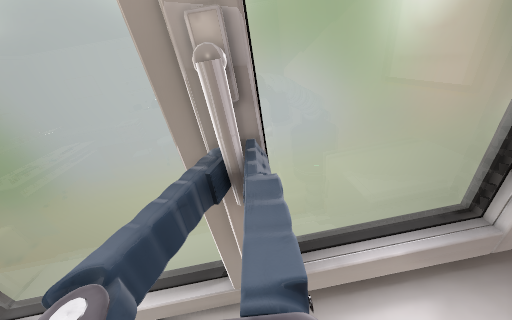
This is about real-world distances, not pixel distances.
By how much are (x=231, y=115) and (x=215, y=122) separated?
0.041 ft

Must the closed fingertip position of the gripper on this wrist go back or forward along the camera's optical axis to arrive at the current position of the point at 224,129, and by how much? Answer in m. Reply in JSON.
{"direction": "back", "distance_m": 0.061}

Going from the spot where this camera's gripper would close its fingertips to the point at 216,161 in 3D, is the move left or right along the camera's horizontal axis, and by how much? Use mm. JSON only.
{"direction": "left", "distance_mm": 24}

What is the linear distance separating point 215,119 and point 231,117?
1.1 centimetres

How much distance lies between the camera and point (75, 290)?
0.072 meters

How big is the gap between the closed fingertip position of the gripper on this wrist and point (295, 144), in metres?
0.135

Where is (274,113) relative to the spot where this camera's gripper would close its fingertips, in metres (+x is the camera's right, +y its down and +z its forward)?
(0.036, -0.064, 0.084)

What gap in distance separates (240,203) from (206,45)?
0.412 feet

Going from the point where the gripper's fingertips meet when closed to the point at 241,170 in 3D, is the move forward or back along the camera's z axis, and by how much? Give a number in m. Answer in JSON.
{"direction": "back", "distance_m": 0.039}

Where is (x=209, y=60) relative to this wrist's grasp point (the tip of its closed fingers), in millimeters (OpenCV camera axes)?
(-19, -55, -81)

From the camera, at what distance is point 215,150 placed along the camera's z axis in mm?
167

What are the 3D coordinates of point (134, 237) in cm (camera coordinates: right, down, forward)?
(-5.8, 3.7, 9.0)

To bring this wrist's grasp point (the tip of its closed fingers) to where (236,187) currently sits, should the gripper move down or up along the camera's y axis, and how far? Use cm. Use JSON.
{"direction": "down", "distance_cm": 2.9}

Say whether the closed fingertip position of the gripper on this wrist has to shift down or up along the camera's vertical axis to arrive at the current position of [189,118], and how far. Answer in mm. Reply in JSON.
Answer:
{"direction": "up", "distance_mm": 39}

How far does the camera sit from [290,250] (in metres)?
0.069

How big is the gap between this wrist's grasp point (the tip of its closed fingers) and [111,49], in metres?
0.207

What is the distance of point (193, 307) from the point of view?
0.375 m

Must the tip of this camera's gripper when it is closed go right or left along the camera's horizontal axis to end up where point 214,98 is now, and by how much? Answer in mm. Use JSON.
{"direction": "left", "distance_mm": 19}

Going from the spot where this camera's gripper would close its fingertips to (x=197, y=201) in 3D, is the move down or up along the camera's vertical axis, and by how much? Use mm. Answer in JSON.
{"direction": "down", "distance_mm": 34}

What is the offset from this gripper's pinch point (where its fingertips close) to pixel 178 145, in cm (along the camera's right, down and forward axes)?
(-7.9, -1.2, 1.8)
